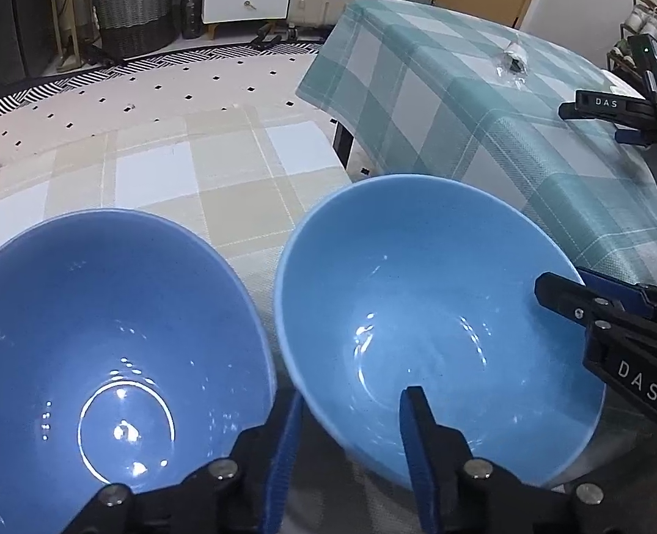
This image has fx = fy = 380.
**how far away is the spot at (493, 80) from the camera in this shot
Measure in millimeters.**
~347 mm

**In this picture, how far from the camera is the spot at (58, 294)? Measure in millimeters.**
~157 mm

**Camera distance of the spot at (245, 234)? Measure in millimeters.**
~274 mm

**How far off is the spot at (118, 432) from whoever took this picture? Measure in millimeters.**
~160 mm

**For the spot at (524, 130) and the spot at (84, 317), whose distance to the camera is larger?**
the spot at (524, 130)

